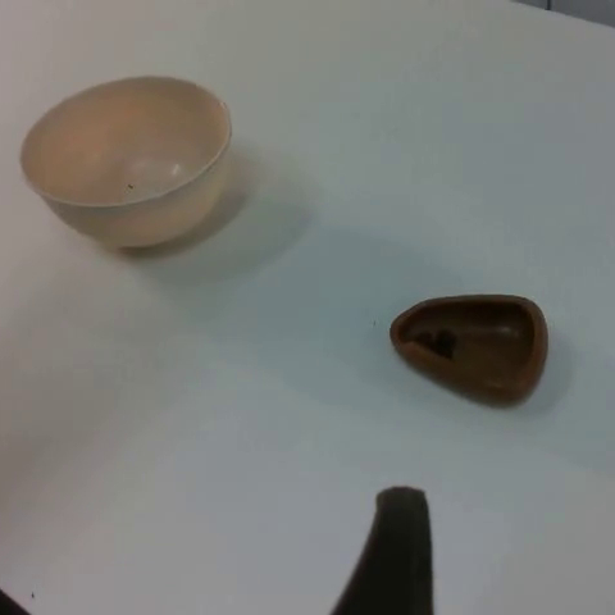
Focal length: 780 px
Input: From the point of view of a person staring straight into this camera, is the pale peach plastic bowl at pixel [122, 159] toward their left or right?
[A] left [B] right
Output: B
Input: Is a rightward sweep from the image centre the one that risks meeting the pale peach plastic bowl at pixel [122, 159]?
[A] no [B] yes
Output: A
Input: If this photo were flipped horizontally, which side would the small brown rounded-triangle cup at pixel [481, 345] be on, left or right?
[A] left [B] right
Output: A
